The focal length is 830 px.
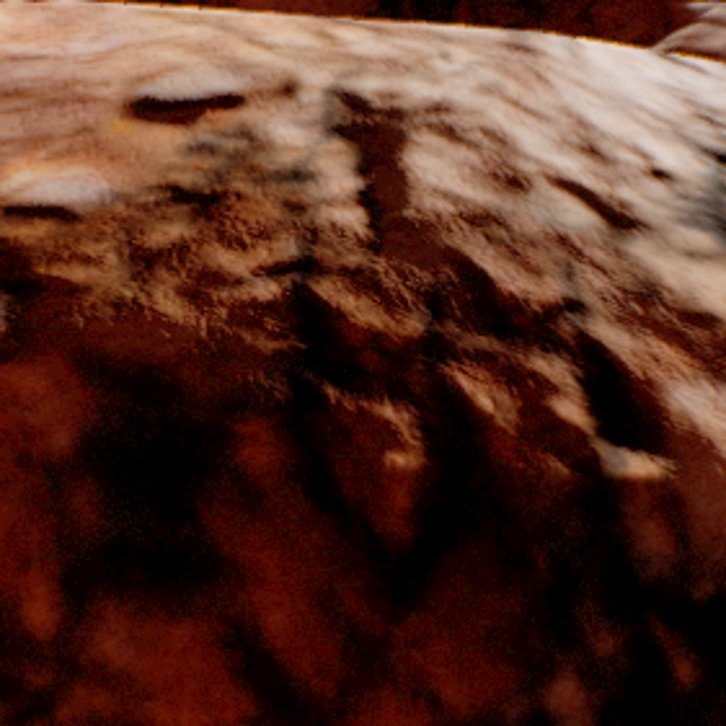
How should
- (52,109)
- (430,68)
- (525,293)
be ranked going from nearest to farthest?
1. (525,293)
2. (52,109)
3. (430,68)

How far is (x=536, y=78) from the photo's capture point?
4647 mm

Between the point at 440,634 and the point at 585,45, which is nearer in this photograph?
the point at 440,634

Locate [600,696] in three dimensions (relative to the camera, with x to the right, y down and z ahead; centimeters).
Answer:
(63, 91, 249)

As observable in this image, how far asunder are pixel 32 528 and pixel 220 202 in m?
1.45

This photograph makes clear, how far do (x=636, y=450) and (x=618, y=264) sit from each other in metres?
1.04

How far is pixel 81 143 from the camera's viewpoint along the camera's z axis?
341cm

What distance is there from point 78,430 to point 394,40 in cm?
352

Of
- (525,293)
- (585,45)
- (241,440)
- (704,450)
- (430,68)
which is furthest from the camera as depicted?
(585,45)

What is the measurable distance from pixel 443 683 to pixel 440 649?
0.27ft

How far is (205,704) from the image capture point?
2171 mm

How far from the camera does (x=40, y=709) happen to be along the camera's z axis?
7.42 ft

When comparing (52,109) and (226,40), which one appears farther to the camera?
(226,40)

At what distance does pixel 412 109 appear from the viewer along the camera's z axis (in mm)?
4067

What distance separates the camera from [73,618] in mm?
2250

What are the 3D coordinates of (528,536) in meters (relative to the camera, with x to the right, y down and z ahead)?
(0.44, 0.48, 2.46)

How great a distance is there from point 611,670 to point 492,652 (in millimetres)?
378

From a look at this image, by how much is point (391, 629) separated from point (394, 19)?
47.7 feet

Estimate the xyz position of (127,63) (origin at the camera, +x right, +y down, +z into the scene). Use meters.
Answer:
(-1.26, -1.61, 4.19)

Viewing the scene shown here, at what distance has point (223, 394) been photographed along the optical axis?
7.58ft

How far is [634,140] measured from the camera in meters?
4.46

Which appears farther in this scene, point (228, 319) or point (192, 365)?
point (228, 319)

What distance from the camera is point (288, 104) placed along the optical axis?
156 inches
